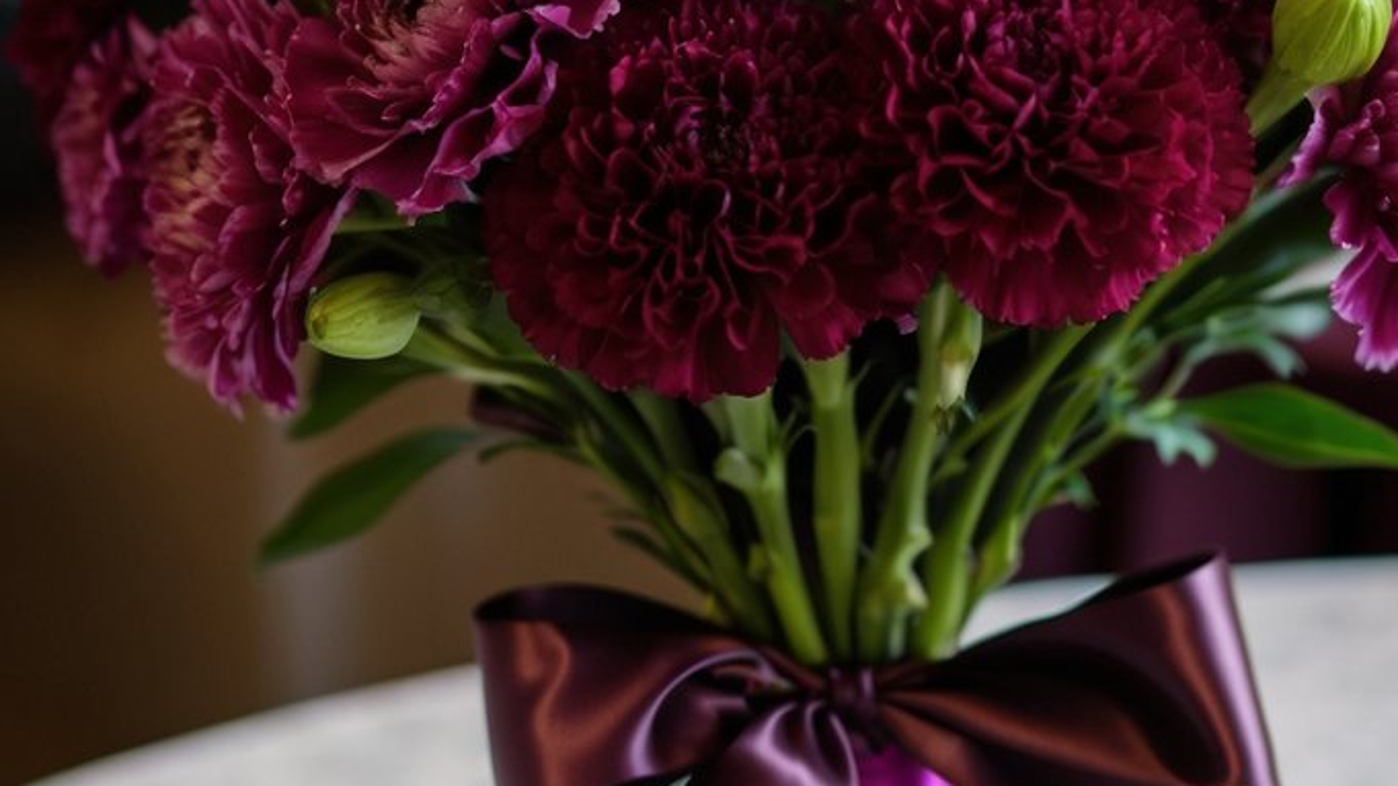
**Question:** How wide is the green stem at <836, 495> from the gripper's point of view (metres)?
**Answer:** 0.008 metres.

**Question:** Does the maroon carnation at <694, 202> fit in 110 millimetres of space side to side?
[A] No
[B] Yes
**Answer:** [B]

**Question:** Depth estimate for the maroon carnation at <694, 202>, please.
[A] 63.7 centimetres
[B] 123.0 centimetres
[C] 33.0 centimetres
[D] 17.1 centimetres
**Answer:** [A]

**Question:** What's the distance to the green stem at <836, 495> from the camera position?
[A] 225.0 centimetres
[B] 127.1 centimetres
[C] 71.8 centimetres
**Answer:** [C]

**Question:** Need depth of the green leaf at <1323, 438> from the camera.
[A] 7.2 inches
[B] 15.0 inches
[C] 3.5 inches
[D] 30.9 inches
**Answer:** [D]

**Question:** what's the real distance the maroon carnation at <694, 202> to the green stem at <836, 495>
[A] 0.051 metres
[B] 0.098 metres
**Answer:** [B]

